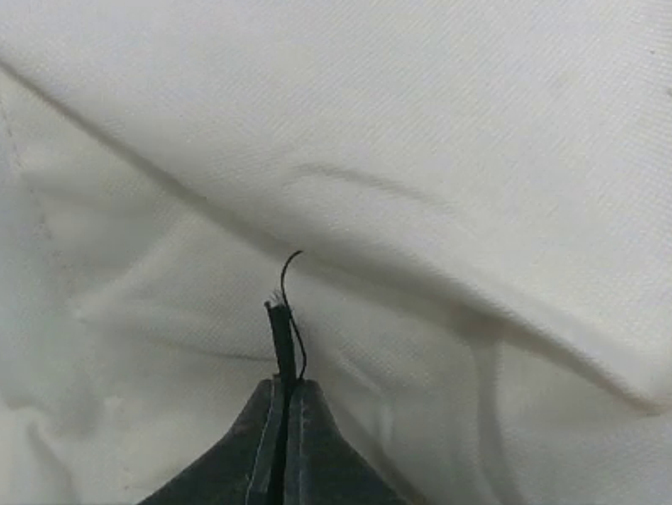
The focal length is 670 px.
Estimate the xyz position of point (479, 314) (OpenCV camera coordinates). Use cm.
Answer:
(2.8, 1.2, 12.9)

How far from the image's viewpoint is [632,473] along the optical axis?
0.12 meters

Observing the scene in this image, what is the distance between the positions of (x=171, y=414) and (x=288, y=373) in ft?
0.13

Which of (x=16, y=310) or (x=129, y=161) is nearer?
(x=129, y=161)

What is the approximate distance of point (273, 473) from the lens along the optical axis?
0.297ft

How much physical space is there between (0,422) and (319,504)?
130 millimetres

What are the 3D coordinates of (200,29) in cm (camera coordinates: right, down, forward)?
(-2.5, -4.0, 12.4)

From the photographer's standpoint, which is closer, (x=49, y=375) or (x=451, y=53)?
(x=451, y=53)

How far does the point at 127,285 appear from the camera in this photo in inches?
6.16

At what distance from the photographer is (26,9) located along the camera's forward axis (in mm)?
129

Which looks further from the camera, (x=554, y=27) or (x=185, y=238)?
(x=185, y=238)

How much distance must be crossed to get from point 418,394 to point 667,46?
79mm

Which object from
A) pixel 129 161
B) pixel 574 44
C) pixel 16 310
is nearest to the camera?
pixel 574 44

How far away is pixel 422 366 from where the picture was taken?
13.7 cm

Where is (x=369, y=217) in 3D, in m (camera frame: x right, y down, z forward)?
(0.006, -0.006, 0.121)

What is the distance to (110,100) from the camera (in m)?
0.13

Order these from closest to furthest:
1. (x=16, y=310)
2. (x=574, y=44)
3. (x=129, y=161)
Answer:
(x=574, y=44)
(x=129, y=161)
(x=16, y=310)

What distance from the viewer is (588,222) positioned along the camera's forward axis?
0.380 feet

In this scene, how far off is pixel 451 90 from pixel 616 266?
4.2cm

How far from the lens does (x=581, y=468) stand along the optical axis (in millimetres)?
121

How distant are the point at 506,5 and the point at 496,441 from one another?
0.08 meters

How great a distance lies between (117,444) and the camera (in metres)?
0.17
